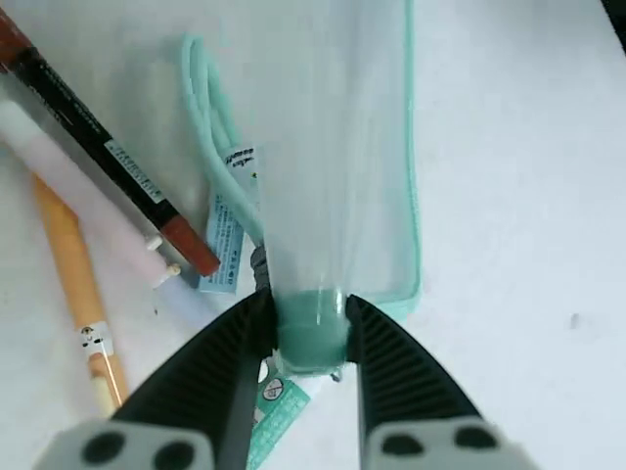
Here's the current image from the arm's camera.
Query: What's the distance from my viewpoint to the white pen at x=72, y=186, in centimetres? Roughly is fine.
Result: about 15 cm
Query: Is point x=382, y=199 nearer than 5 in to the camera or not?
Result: nope
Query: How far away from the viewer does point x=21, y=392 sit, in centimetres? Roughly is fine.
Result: about 16 cm
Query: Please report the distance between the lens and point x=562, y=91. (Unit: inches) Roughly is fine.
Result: about 11 in
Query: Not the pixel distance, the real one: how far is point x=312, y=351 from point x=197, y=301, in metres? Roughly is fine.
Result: about 0.07 m
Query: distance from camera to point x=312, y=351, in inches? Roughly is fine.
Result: about 5 in
